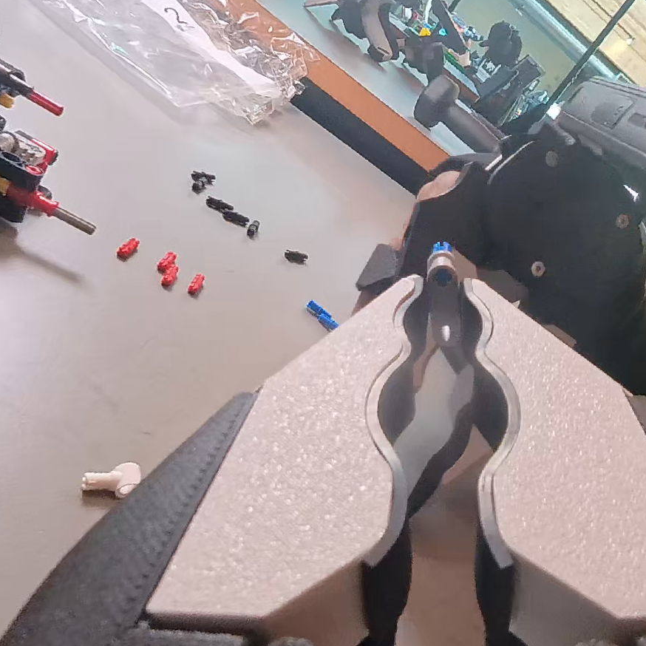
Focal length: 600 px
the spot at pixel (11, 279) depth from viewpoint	25.2 cm
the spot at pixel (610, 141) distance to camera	18.0 cm
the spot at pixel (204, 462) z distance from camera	8.8 cm
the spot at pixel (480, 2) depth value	487.3 cm
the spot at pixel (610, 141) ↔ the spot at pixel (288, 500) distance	16.3 cm
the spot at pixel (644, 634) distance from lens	5.6 cm
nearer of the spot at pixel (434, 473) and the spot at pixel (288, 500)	the spot at pixel (288, 500)
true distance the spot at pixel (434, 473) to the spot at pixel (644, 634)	18.4 cm
